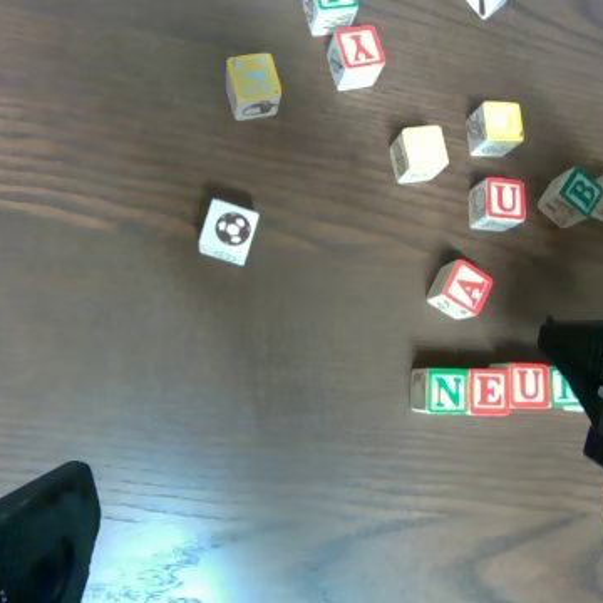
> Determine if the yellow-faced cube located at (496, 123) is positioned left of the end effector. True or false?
false
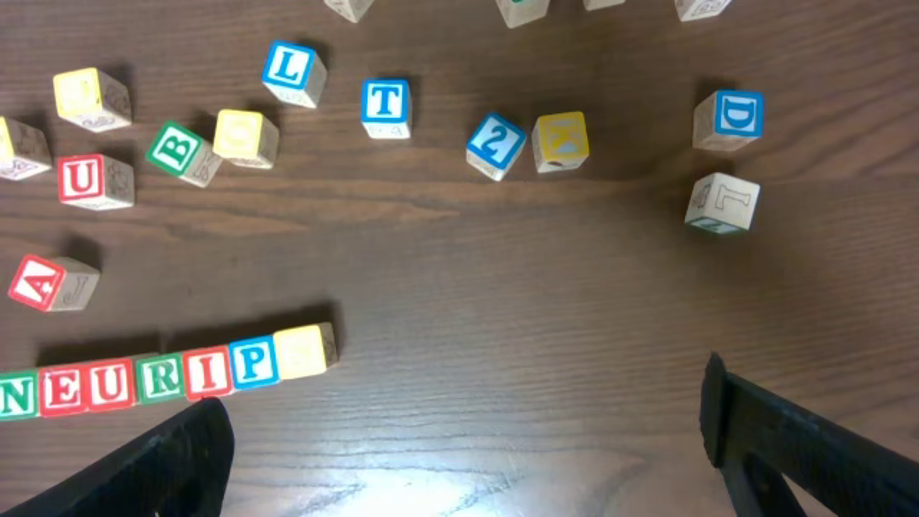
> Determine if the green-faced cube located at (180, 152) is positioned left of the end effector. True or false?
true
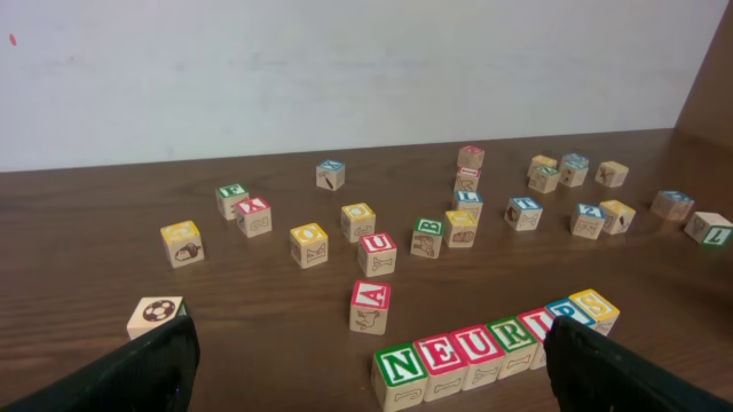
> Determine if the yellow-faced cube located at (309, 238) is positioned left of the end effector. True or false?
true
